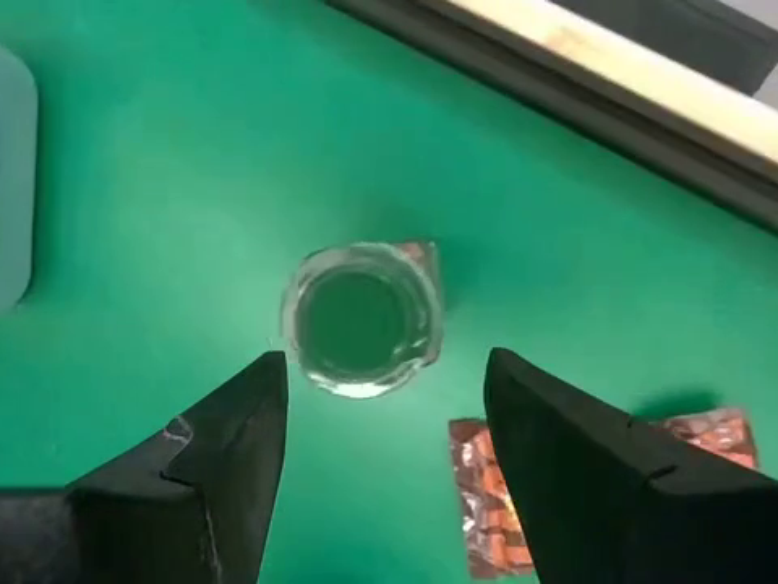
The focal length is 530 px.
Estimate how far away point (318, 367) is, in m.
0.152
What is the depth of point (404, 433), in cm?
26.1
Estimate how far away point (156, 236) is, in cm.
27.7
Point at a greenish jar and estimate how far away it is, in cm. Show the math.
Pixel: (362, 318)
Edge pixels: (280, 322), (441, 318)
Size in the image = sqrt((441 - 280)^2 + (322 - 318)^2) = 161 px
Physical size: about 4.7 cm
Distance from the camera = focal length * physical size / size in the image = 530 * 4.7 / 161 = 15.5 cm
